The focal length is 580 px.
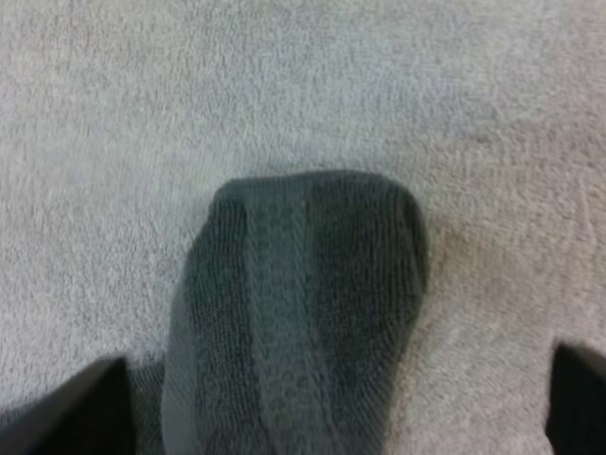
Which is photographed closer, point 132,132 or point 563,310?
point 563,310

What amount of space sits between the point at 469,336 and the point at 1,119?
245 mm

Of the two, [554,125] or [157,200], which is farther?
[157,200]

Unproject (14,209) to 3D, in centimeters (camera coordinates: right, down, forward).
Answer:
(-14.5, -1.3, 28.7)

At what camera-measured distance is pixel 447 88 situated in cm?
23.0

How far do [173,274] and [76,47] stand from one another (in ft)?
0.392

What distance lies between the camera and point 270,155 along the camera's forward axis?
25.1 centimetres

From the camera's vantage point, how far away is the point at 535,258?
22.1cm

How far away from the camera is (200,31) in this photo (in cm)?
26.0

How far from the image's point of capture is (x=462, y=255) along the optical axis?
0.749ft

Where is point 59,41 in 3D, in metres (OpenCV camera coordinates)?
(-0.121, -0.094, 0.281)

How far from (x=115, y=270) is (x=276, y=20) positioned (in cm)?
13.5

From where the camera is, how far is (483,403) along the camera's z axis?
0.227m

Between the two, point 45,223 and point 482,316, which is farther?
point 45,223

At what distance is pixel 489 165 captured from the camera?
226 millimetres

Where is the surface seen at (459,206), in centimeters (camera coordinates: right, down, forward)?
(5.9, -1.2, 22.9)

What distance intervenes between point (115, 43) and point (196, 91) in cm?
4.9

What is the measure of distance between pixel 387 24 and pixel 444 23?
0.074 feet

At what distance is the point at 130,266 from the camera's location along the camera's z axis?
26.9 cm

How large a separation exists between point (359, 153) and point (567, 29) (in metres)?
0.090

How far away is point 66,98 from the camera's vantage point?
279mm
